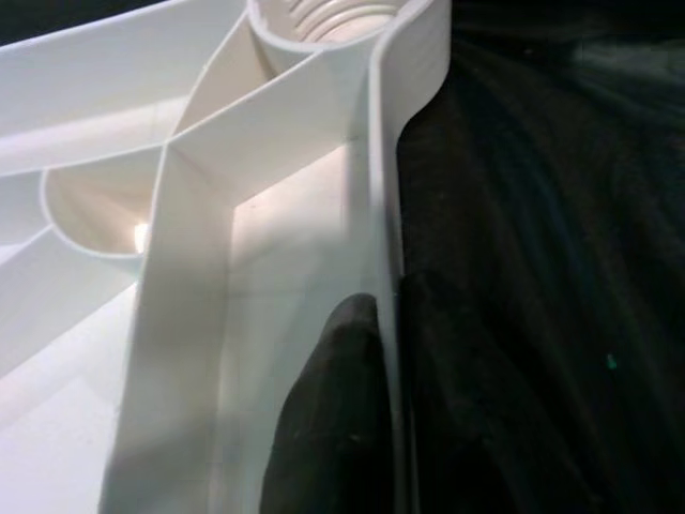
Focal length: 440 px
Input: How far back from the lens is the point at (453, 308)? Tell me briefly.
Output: 7.3 centimetres, roughly.
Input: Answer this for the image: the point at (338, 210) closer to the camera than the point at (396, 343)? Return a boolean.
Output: False
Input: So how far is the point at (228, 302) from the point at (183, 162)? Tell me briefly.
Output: I'd say 4.4 centimetres.
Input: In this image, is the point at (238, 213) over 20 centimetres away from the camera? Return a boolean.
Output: False
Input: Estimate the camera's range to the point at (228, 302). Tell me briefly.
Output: About 13.0 centimetres.
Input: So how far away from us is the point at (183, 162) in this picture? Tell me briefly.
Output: 12.7 centimetres from the camera.
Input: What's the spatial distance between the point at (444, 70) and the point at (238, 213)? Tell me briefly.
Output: I get 7.7 centimetres.
